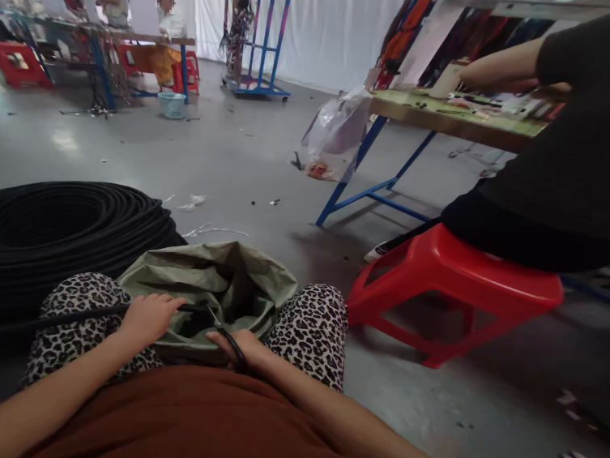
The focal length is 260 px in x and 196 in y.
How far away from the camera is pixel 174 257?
0.745m

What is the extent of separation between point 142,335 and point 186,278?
1.197 feet

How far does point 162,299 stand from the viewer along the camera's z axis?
40.8cm

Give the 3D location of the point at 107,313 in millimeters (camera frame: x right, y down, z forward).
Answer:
(-351, 201, 394)

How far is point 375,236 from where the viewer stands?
1.510 m

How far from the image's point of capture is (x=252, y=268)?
803 mm

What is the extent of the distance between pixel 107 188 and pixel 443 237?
1103mm

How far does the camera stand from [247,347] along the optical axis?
0.398 metres

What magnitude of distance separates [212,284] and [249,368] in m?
0.456

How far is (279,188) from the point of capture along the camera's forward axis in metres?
1.751

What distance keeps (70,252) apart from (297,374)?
71.5 cm

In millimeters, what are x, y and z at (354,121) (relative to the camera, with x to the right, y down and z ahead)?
(163, -499, 955)

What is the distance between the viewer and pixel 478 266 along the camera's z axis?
0.735m

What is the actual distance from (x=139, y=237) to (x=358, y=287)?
0.809 metres

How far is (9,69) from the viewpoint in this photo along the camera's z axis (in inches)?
80.80

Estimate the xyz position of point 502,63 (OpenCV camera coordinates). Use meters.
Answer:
(0.378, -0.436, 0.601)

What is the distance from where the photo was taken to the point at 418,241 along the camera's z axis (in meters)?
0.844

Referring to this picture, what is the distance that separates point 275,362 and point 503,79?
0.886 meters
